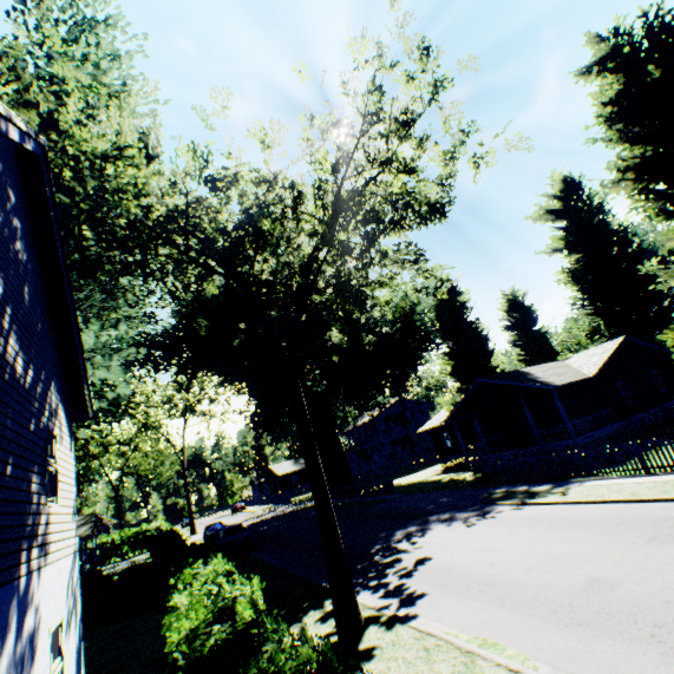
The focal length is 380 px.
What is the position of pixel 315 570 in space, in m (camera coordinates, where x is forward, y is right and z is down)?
(15.58, -0.81, 9.51)

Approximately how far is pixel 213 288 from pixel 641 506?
1634 centimetres

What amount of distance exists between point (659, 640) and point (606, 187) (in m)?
14.4

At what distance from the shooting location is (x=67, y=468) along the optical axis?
9.25 m

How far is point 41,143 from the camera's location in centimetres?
739

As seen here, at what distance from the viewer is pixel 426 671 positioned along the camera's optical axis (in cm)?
655

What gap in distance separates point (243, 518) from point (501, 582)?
51239 millimetres

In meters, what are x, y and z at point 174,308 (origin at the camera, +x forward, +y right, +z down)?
(40.47, -17.06, -3.01)

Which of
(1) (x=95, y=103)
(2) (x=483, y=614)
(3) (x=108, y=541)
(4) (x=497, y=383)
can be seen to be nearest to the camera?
(2) (x=483, y=614)

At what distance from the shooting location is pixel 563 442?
23.6m

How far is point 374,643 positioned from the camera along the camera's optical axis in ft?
26.3

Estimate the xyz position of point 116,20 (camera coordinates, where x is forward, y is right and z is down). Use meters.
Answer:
(17.78, -10.26, -14.80)

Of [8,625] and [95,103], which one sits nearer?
[8,625]

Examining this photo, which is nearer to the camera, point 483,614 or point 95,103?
point 483,614

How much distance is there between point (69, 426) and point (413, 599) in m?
9.92

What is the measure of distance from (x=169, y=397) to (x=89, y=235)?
47975 millimetres

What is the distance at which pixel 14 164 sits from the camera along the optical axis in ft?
24.3

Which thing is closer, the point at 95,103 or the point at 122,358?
the point at 95,103

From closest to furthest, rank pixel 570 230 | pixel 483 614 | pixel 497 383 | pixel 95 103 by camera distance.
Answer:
1. pixel 483 614
2. pixel 95 103
3. pixel 497 383
4. pixel 570 230

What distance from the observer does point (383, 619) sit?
9.05m

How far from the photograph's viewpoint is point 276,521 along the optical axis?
3819cm

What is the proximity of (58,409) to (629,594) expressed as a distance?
12.5 m

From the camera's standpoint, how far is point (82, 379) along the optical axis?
10093mm
